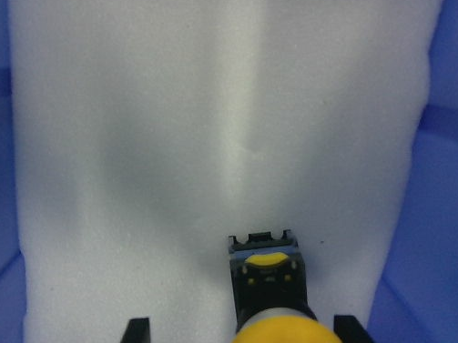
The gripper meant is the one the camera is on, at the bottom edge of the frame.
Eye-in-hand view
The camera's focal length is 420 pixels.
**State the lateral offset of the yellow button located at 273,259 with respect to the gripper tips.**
About 13mm right.

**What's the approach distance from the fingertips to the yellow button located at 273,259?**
The yellow button located at 273,259: 5mm.

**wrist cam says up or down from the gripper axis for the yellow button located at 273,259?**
Needs to go up.

